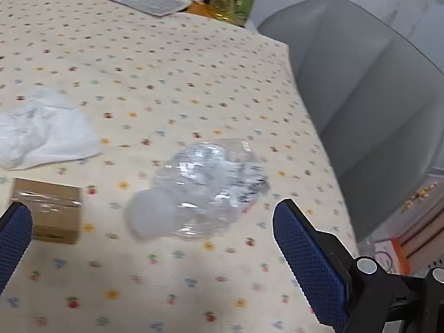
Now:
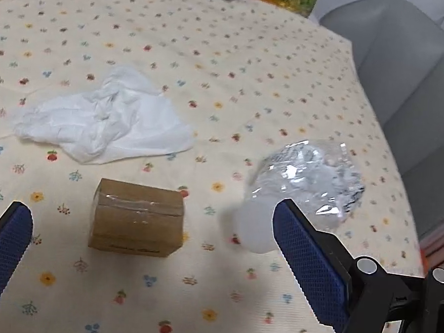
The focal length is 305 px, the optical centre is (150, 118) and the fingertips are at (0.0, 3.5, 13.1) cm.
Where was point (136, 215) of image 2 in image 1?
[43, 207]
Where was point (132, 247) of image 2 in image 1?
[41, 234]
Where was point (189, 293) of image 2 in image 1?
[94, 274]
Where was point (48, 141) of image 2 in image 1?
out of view
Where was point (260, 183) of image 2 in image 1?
[159, 180]
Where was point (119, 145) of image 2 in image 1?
[36, 154]
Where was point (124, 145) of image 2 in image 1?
[41, 153]
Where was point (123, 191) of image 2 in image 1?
[31, 188]
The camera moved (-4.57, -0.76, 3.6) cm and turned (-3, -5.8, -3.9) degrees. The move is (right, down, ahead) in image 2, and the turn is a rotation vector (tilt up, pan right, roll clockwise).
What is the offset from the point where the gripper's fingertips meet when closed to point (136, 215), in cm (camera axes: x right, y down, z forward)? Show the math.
In image 1: (43, 207)
Lens distortion: too large to triangulate
Depth by eye ≈ 14.4 cm
Right of the camera = (x - centre x) * depth / focal length = (136 - 150) * 14.4 / 305 = -0.7 cm
Down from the camera = (y - centre y) * depth / focal length = (215 - 118) * 14.4 / 305 = 4.6 cm
From the fingertips = (right, down, depth) - fingertips = (-0.7, 4.6, 14.4) - (0.0, 3.5, 13.1) = (-0.7, 1.1, 1.3) cm
Is that point where the fingertips would close? maybe
